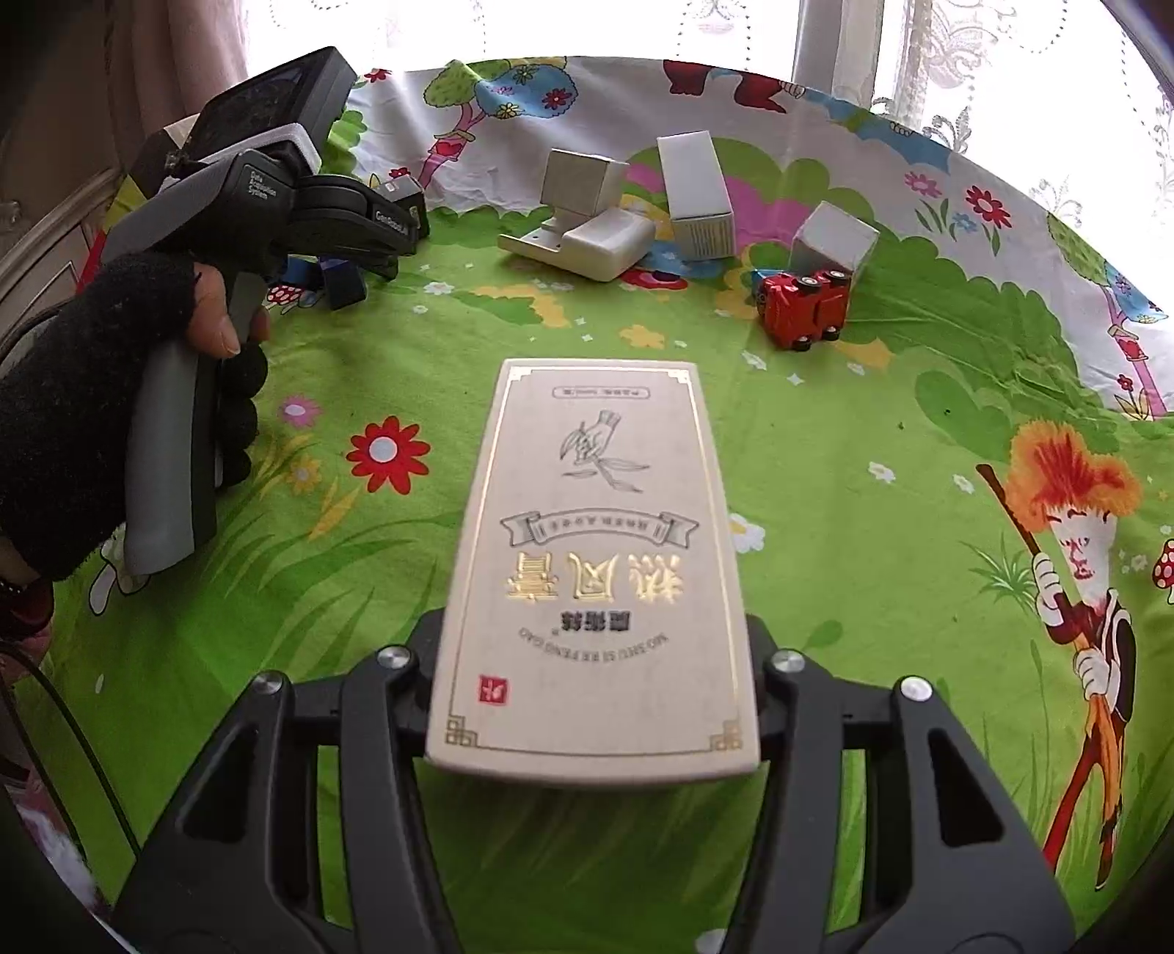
Between the beige box at column 596, row 643 and the red toy car at column 800, row 310, the more distant from the lens is the red toy car.
A gripper closing on the beige box at column 596, row 643 needs an opening of about 5 centimeters.
